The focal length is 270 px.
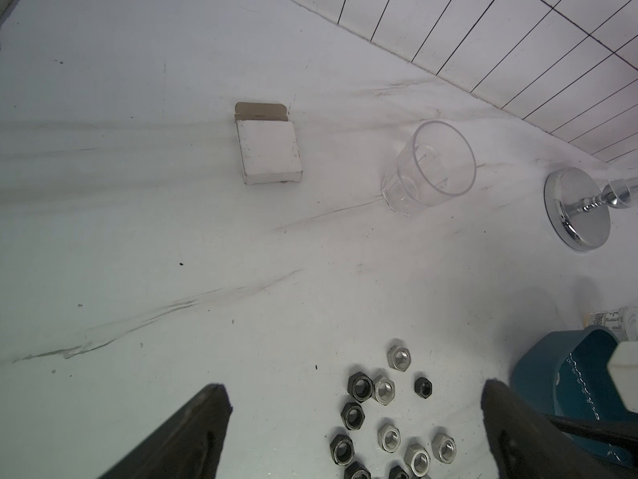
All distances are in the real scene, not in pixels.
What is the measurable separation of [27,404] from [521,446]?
0.313 m

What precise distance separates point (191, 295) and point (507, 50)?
0.535 metres

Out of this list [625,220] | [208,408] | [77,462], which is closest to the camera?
[208,408]

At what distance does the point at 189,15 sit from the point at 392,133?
277mm

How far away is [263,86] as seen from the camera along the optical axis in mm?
333

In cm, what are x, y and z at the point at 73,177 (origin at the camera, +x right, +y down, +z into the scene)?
(-21.5, -5.2, 25.9)

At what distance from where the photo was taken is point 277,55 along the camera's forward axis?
0.348 m

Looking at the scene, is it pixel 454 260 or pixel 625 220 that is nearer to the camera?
pixel 454 260

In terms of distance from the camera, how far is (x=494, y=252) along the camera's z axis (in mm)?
380

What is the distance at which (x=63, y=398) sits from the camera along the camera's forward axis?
224 mm

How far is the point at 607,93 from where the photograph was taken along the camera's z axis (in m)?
0.411

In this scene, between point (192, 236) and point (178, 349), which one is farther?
point (192, 236)

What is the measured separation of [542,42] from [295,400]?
1.839 ft

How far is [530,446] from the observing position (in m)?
0.063

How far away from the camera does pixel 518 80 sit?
0.426 meters

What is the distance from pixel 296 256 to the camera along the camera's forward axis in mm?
297

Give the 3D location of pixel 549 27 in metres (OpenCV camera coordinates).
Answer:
(0.327, -0.282, 0.352)

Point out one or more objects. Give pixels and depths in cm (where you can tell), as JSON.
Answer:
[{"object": "clear glass", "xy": [432, 166]}, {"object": "small white cardboard box", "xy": [270, 152], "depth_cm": 29.5}]
